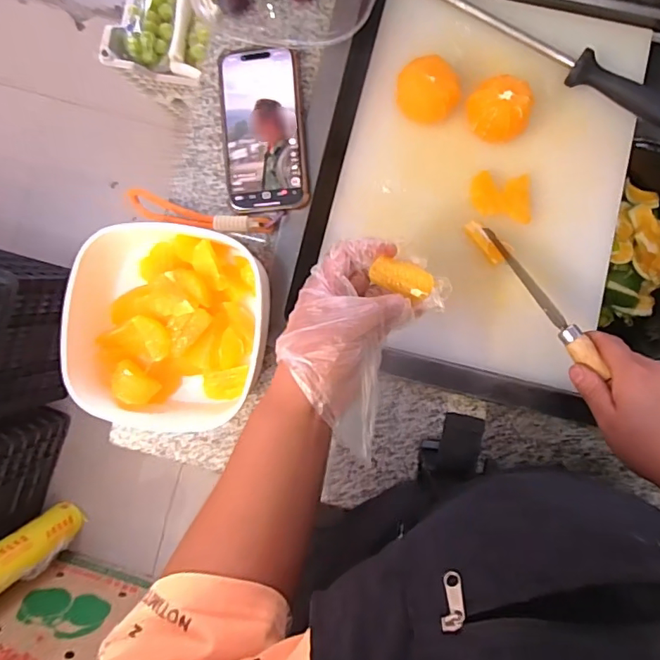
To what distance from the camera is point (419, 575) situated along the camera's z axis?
9.69 inches

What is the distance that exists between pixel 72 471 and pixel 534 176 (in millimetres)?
1553

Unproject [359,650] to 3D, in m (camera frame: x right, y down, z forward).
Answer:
(0.014, 0.134, 0.228)

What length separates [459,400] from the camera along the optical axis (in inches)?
18.09

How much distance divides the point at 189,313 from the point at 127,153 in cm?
112.8

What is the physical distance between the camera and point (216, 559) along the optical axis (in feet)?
1.12

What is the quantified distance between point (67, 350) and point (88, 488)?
1.26m

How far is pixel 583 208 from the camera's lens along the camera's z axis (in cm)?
43.8

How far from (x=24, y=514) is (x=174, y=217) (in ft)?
4.39

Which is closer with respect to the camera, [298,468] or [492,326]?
[298,468]

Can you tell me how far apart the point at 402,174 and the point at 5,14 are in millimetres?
1405

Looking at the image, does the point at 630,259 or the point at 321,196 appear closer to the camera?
the point at 321,196

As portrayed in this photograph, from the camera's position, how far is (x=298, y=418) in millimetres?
354

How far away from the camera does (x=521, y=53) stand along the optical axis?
1.439ft

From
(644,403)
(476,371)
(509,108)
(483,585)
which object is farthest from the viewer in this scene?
(476,371)

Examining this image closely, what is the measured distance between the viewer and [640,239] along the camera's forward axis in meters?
0.58

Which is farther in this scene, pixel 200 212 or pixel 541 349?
pixel 200 212

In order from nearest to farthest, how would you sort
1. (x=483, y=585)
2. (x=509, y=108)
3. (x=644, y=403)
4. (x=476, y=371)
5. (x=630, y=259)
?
(x=483, y=585) → (x=644, y=403) → (x=509, y=108) → (x=476, y=371) → (x=630, y=259)

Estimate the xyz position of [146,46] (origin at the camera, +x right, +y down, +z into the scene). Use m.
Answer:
(-0.372, -0.578, 0.978)

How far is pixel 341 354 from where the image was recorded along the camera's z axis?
331mm

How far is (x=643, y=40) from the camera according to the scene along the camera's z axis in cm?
43.0

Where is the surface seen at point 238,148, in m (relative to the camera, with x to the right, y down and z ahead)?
(-0.084, -0.172, 0.454)

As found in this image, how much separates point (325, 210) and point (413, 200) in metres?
0.09
